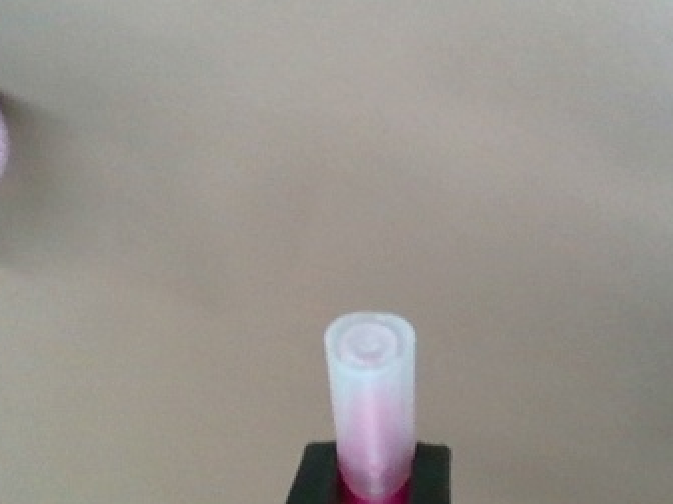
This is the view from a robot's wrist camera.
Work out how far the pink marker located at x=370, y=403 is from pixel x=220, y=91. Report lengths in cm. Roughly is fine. Approximately 26 cm
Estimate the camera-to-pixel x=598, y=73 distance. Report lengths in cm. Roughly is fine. Approximately 35 cm
